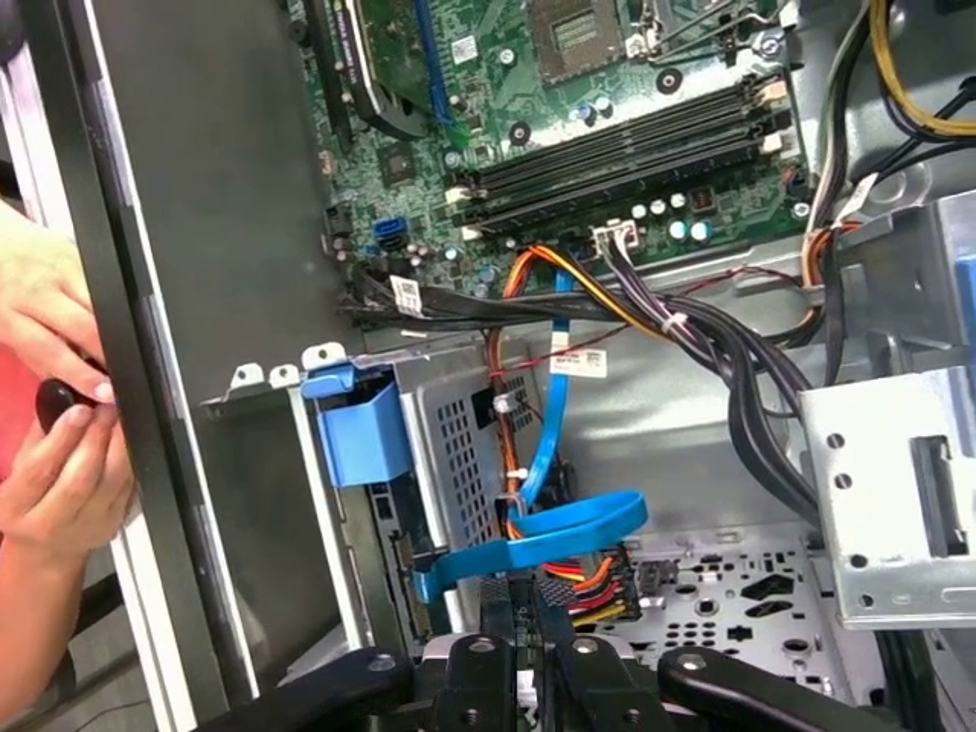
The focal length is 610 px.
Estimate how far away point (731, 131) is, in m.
0.267
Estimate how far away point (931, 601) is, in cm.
14.1
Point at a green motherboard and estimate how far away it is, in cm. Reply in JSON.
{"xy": [565, 122], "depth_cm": 30.1}
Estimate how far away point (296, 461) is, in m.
0.290
